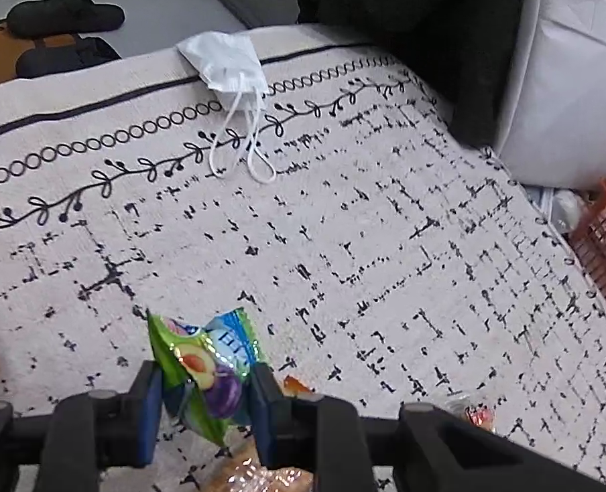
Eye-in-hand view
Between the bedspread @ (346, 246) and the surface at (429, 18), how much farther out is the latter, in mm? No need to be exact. 101 mm
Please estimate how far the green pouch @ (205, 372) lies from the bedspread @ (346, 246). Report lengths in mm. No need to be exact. 209 mm
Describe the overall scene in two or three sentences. A black gripper holds a small, shiny, colourful wrapped item above a pale cloth with dark broken-line markings and a leafy border. A white face mask with ear loops lies near the cloth's far edge, and other wrapped items lie near the gripper. A pale, smooth-sided object and part of a reddish basket are visible on the right.
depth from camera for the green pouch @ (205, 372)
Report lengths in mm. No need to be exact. 139 mm
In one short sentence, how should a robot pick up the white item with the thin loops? Pinch its soft body gently and keep the loops from snagging.
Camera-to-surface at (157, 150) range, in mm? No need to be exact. 321 mm
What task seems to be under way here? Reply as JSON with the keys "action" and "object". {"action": "grasping", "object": "small colourful wrapped packet"}
